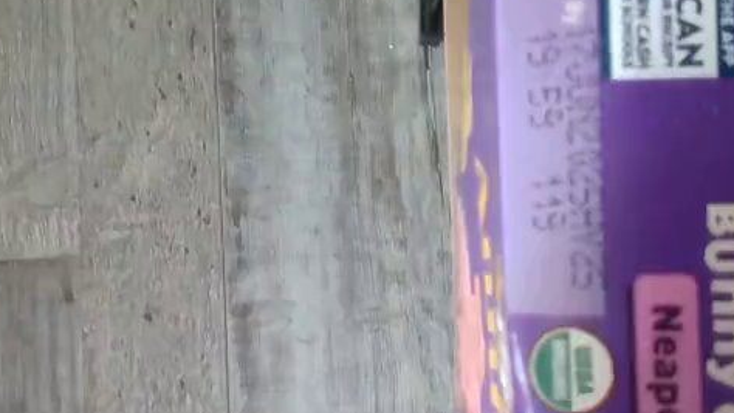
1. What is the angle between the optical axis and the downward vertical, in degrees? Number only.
1
